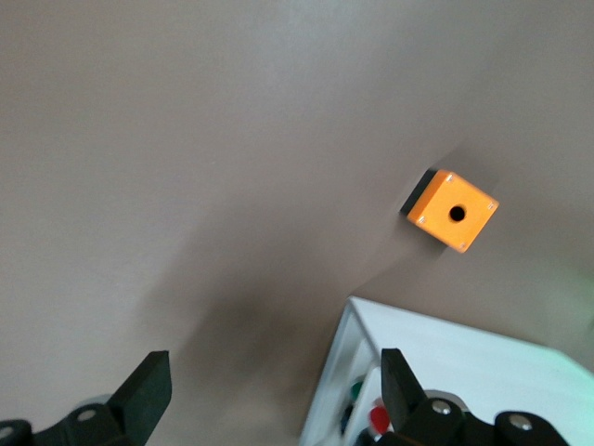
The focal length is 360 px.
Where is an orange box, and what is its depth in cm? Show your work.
Pixel: (446, 206)
Edges: (417, 187), (481, 229)
Size in the image = √((481 − 417)² + (229 − 187)²) = 77 px
Real size ≈ 9.7 cm
Depth = focal length × real size ÷ size in the image = 360 × 9.7 ÷ 77 = 45.4 cm
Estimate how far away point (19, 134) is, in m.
0.443
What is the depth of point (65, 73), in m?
0.428
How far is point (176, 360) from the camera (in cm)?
53.5
